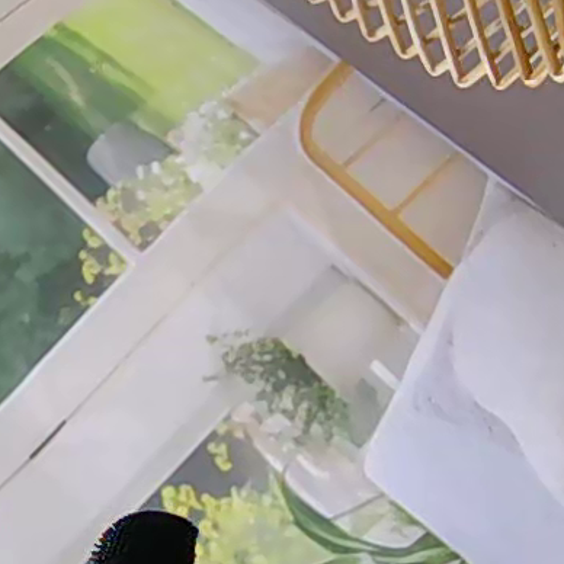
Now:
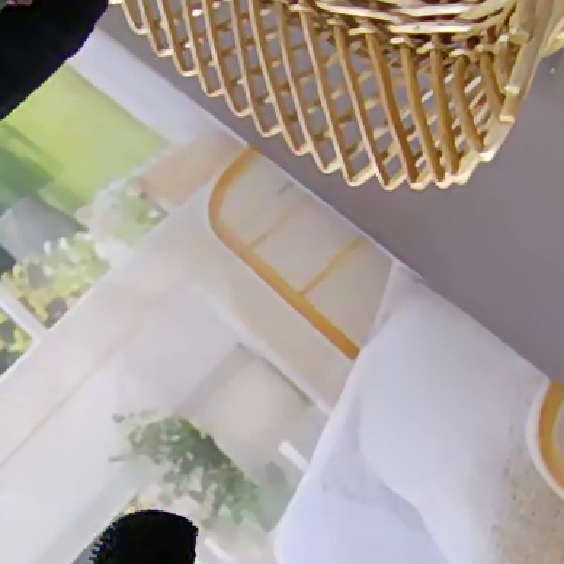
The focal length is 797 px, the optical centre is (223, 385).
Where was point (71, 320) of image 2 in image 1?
[164, 243]
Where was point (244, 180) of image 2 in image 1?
[335, 99]
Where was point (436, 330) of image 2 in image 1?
[533, 248]
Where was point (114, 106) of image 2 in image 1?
[204, 28]
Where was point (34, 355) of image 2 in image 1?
[128, 278]
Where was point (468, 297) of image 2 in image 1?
out of view
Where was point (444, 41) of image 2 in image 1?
out of view
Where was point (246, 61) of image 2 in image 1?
out of view
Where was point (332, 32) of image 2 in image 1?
out of view
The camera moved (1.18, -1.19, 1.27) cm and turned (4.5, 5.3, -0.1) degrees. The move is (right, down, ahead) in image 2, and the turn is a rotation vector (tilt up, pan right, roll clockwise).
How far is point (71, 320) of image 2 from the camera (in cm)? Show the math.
Match in image 1: (164, 243)
Lens distortion: small
Without the rotation = (164, 243) rotated by (-4.5, -5.3, 0.1) degrees = (90, 305)
Disparity in x = 90 − 71 = 19 px
Pixels from centre = 90 − 223 = -133 px
Depth = (focal length × move right − pixels from centre × move ahead) / disparity = (797 × 1.18 − (-133) × 1.27) / 19 = (940.46 − (-168.91)) / 19 = 1109.37 / 19 = 58.4 cm
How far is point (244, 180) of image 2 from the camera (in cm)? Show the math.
Match in image 1: (335, 99)
Lens distortion: small
Without the rotation = (335, 99) rotated by (-4.5, -5.3, 0.1) degrees = (259, 170)
Disparity in x = 259 − 244 = 15 px
Pixels from centre = 259 − 223 = 36 px
Depth = (focal length × move right − pixels from centre × move ahead) / disparity = (797 × 1.18 − 36 × 1.27) / 15 = (940.46 − 45.72) / 15 = 894.74 / 15 = 59.6 cm
